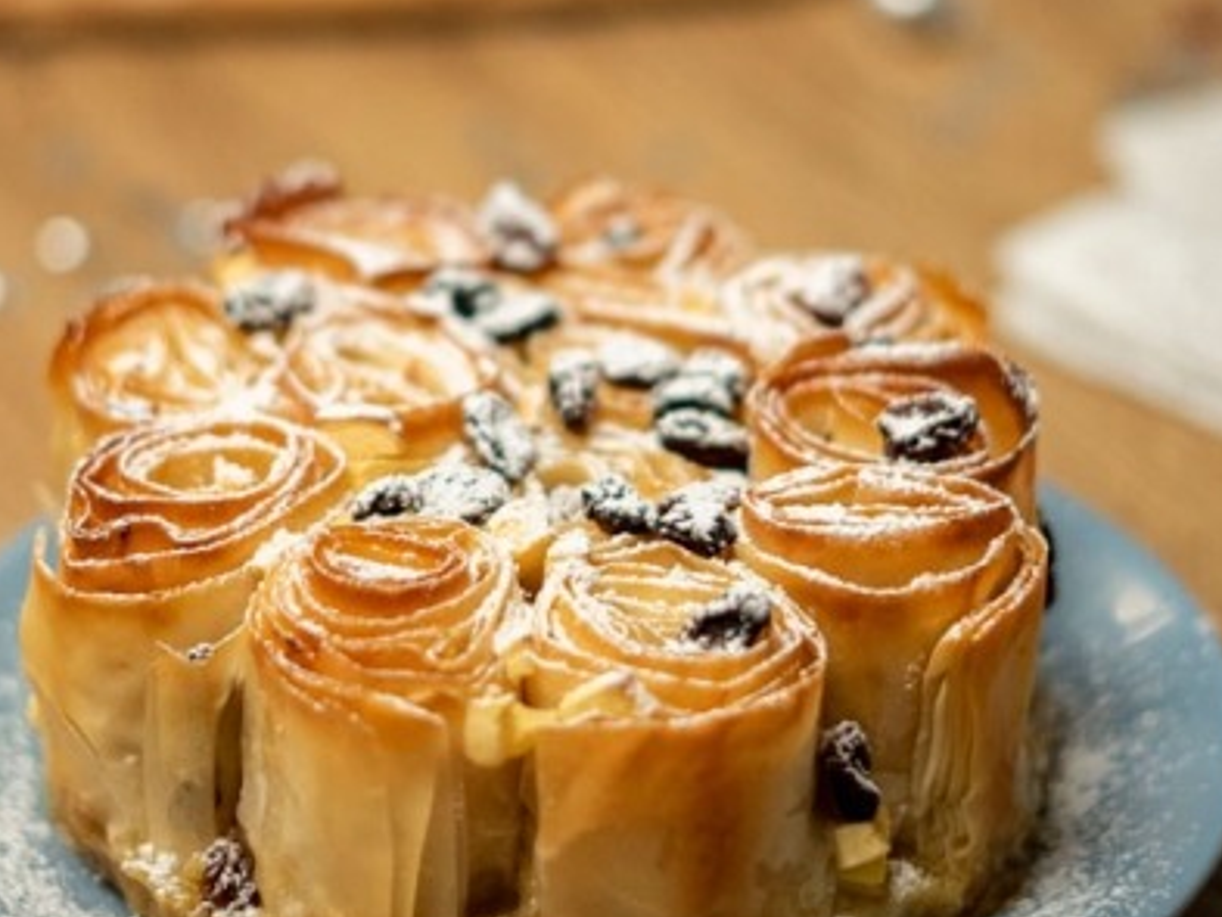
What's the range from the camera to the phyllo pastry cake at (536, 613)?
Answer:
approximately 57.0 cm
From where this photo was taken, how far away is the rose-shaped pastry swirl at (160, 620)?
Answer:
approximately 58.2 cm
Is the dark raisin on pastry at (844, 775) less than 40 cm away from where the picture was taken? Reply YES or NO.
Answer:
NO
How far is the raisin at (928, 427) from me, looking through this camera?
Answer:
approximately 61.1 cm
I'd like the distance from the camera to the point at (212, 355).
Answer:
approximately 65.3 cm
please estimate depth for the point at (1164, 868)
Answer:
approximately 60.1 cm
